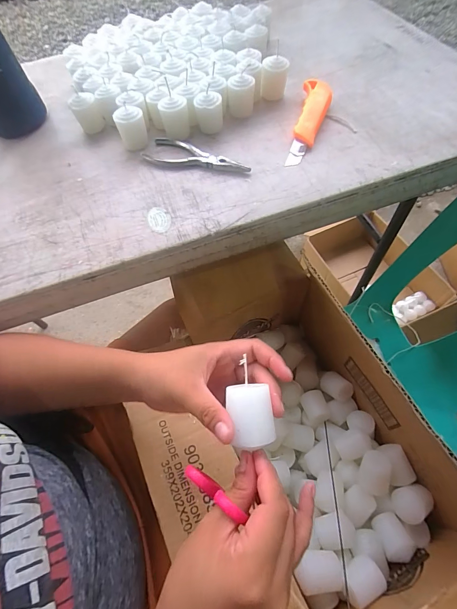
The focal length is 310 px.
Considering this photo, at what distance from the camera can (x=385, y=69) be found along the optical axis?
49.7cm

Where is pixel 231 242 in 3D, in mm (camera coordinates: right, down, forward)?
(4, -74, 364)

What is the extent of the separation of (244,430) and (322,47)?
25.66 inches

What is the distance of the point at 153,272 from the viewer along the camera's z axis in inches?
14.17

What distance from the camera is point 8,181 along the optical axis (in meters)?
0.417

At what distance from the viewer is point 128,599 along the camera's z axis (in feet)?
0.927

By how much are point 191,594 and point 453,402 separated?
55.7 centimetres

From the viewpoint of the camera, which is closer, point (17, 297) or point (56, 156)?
point (17, 297)

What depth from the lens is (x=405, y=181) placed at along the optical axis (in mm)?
383

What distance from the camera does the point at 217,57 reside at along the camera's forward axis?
0.467 meters

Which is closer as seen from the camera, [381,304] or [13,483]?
[13,483]

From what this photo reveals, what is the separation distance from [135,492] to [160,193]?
0.371 meters

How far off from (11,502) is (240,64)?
22.16 inches

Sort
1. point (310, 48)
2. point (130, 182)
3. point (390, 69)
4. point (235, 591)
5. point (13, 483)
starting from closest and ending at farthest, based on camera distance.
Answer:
point (235, 591) → point (13, 483) → point (130, 182) → point (390, 69) → point (310, 48)

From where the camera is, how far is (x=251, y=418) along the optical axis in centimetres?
22.3

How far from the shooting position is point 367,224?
0.725 meters

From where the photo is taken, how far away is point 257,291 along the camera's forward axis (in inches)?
17.95

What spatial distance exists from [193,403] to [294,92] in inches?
19.36

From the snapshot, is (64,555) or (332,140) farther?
(332,140)

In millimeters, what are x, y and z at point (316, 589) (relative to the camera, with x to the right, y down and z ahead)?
(96, 309, 331)

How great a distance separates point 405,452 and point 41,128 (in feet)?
2.317

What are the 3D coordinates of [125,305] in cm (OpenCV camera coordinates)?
(-39.4, 0.3, 116.8)

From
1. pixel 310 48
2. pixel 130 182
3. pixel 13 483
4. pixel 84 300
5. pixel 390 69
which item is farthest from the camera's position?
pixel 310 48
